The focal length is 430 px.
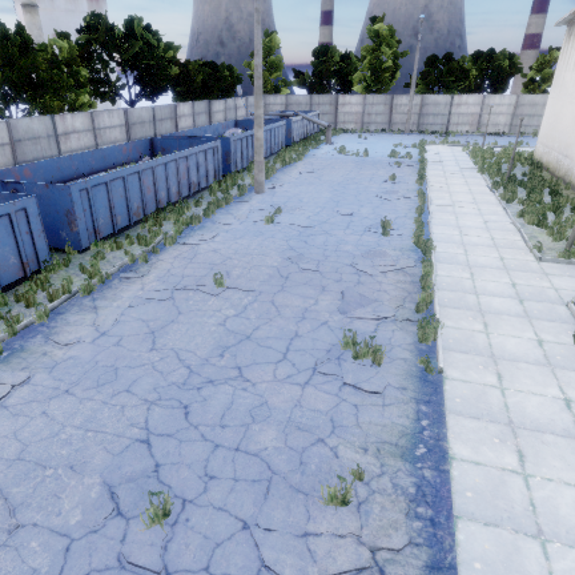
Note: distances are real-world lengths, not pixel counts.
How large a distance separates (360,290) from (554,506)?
6.55m

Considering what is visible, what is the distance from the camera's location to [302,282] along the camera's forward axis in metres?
12.0

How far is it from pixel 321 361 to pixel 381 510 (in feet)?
10.7

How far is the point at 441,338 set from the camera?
9.26m

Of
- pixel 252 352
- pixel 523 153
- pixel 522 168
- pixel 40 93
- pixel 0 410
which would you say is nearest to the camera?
pixel 0 410

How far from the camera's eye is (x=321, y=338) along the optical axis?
938cm

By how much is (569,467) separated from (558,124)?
84.7ft

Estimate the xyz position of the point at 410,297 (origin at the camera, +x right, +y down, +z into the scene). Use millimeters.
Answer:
(3139, 263, 11303)

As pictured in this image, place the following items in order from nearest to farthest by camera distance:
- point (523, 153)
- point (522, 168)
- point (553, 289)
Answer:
point (553, 289) → point (522, 168) → point (523, 153)

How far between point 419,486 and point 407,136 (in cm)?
4305

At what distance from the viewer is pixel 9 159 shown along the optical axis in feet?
58.6

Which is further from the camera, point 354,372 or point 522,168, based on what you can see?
point 522,168

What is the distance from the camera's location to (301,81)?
51.6 meters

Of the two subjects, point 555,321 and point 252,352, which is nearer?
point 252,352

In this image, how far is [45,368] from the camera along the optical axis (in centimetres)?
810

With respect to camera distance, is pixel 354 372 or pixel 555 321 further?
pixel 555 321

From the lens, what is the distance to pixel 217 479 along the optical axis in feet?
19.5

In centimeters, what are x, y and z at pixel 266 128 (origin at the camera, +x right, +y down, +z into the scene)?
(-154, -1112, 2982)

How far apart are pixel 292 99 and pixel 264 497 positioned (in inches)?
1924

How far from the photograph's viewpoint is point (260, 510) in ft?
18.0

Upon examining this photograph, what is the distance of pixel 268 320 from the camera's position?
396 inches

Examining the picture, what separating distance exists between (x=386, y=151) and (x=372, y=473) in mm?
32312

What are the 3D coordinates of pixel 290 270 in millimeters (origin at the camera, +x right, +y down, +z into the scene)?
(55, -491, 12717)
